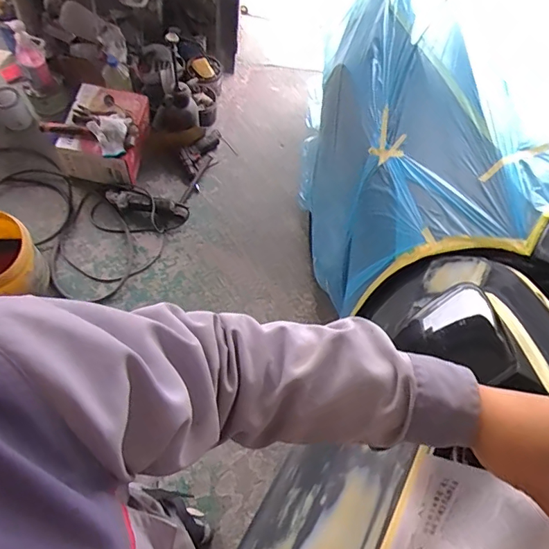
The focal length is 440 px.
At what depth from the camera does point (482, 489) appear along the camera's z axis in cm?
45.4

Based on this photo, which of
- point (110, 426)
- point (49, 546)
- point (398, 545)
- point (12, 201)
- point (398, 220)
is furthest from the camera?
point (12, 201)

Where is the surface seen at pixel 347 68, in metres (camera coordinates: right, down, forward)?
(0.203, -0.573, 1.227)

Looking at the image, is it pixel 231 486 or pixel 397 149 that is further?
pixel 231 486

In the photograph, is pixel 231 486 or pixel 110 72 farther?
pixel 110 72

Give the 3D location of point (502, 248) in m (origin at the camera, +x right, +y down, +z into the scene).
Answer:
(0.362, -0.041, 0.703)

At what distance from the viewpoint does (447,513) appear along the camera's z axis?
0.462 m

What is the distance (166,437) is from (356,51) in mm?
1200

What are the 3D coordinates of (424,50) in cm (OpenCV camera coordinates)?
(33.5, -49.9, 98.7)

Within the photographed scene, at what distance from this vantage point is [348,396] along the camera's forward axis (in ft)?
1.164

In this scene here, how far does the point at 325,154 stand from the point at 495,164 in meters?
0.878

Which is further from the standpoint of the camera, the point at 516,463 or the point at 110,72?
the point at 110,72

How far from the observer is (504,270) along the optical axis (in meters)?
0.678

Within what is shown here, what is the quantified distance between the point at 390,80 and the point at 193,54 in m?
1.295

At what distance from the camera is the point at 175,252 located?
168.2 cm

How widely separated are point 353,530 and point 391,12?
3.810ft

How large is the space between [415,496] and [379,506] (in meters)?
0.053

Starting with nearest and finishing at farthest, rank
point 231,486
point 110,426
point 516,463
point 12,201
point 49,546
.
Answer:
point 49,546
point 110,426
point 516,463
point 231,486
point 12,201

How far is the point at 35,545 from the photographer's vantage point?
19.9cm

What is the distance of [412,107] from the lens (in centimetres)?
95.2

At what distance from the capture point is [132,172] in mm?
1656

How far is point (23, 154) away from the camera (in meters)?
1.792

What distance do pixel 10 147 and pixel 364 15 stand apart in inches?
58.20
